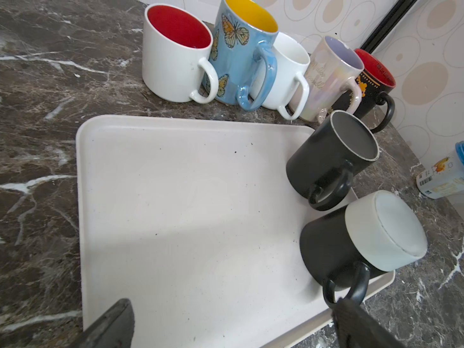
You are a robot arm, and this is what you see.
Prompt: In the image, which direction should the black mug at (366, 239) be nudged to increase its distance from the blue mug at (245, 31), right or left?
Response: right

Prompt: If a laser pointer's dot moved from the blue mug at (245, 31) to the black mug at (366, 239) on a screen displaying this picture, would it travel right or left?
Response: right

